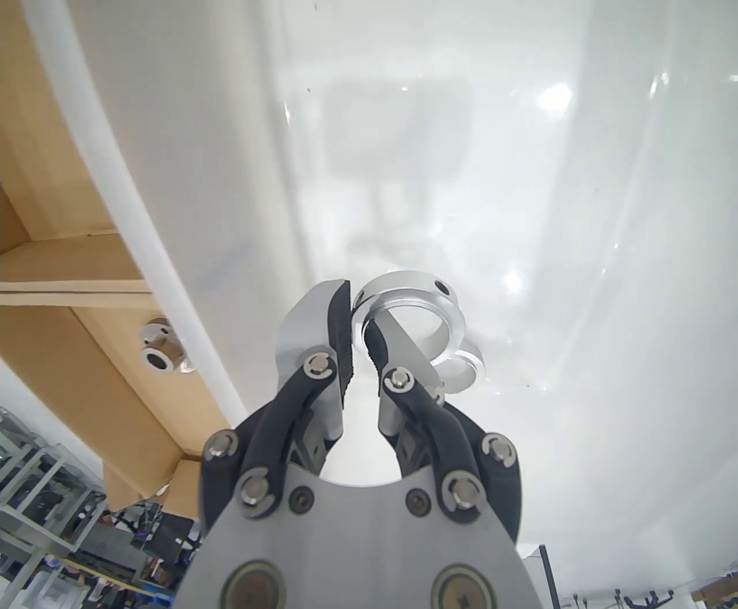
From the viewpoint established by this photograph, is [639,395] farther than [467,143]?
Yes

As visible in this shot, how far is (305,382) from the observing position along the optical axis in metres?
0.082

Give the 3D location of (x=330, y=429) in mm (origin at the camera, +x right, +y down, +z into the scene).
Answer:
(-10, 39, 90)

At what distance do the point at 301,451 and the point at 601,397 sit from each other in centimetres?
23.3

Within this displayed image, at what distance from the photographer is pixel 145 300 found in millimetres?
123

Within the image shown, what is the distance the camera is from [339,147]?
0.137m

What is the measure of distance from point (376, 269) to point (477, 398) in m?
0.138

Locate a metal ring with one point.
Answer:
(411, 308)

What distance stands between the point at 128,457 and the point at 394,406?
0.388 m

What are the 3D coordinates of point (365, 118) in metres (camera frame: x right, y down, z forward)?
(0.002, -0.091, 0.129)

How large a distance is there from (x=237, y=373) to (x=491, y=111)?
159 millimetres

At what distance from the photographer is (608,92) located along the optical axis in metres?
0.108

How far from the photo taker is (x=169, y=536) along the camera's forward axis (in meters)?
2.504

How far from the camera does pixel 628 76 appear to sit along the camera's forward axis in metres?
0.103

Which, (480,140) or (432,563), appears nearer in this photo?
(432,563)

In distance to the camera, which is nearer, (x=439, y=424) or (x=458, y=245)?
(x=439, y=424)

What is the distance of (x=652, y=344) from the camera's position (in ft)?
0.544

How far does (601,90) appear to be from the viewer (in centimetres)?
10.8
